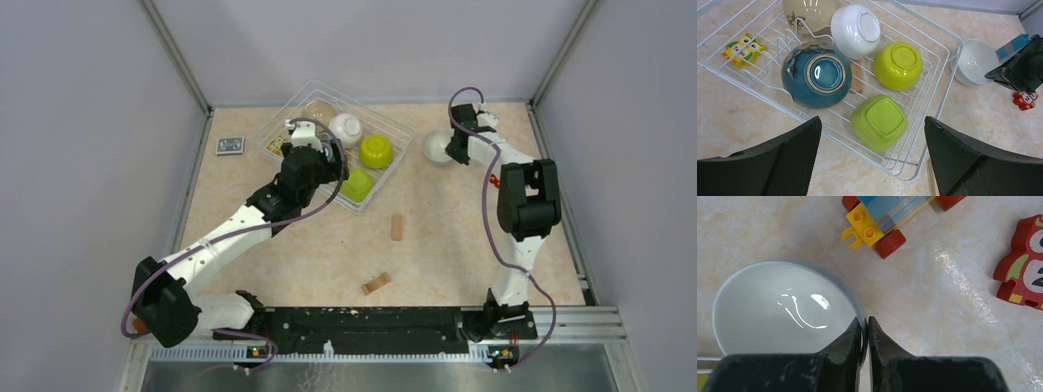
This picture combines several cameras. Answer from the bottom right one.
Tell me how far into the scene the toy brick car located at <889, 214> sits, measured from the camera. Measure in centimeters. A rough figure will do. 13 cm
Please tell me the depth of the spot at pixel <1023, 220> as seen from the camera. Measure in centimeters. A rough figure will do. 14 cm
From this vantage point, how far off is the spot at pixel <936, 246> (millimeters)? 164 mm
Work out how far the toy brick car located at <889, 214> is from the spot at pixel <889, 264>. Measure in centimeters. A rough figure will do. 5 cm
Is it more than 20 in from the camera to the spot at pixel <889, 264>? No
